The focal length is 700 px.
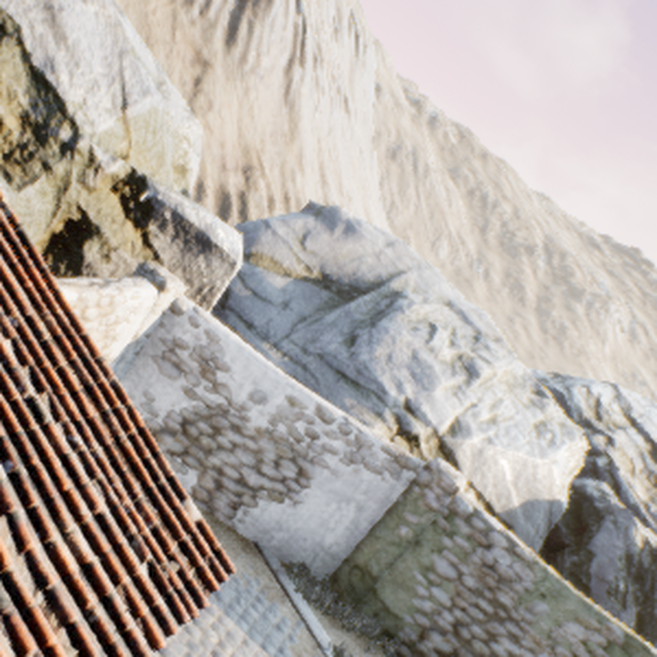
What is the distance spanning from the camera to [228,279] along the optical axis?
1368 cm

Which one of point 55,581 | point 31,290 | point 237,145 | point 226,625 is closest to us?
point 55,581

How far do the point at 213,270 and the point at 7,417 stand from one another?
9.65m

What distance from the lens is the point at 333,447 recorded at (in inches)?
486

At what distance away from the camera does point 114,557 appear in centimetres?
409

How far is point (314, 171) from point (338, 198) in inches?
142

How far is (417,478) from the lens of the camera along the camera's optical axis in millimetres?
12377

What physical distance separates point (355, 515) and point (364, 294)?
20.8 feet

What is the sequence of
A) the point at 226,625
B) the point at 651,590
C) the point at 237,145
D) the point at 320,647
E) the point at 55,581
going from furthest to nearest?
the point at 237,145 → the point at 651,590 → the point at 320,647 → the point at 226,625 → the point at 55,581

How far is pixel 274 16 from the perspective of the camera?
3882cm

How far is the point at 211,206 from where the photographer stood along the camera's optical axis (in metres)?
30.8

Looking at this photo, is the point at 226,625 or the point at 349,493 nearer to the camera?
the point at 226,625

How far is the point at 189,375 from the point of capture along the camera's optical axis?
12098 millimetres

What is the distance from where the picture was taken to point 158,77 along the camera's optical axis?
53.1ft

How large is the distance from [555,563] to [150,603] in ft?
42.6

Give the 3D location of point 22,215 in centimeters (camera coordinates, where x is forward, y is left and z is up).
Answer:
(1108, 501, 181)

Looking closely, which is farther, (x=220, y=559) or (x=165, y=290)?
(x=165, y=290)

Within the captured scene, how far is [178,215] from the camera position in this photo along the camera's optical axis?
12755 millimetres

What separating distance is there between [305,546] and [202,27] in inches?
1166

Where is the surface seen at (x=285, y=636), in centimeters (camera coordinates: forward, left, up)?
(1063, 69, -490)

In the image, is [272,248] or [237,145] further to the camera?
[237,145]

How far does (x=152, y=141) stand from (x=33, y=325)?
34.1 ft

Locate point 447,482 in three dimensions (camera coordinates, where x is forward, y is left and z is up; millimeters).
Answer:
(12181, -1962, -2695)
